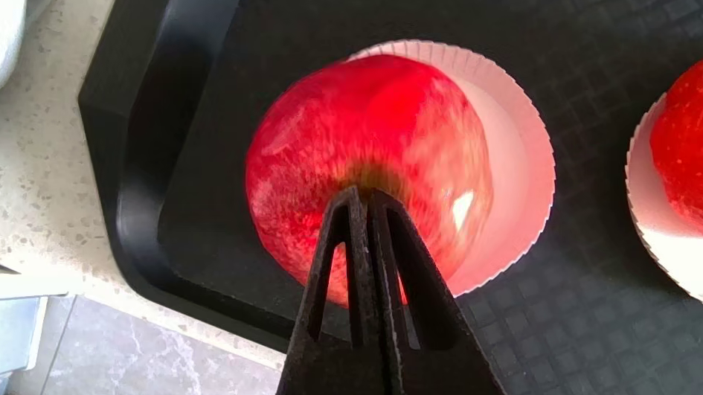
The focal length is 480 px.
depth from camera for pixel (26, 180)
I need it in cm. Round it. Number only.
24

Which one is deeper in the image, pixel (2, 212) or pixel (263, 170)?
pixel (2, 212)

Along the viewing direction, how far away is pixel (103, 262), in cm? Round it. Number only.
23

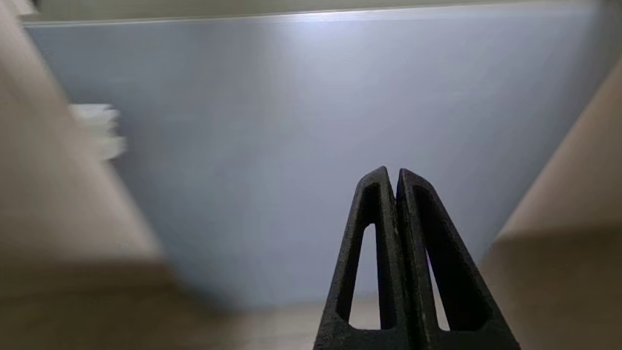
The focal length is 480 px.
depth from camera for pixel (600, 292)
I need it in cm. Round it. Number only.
111

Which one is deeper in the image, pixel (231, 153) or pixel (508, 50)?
pixel (231, 153)

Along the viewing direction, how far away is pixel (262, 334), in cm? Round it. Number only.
110

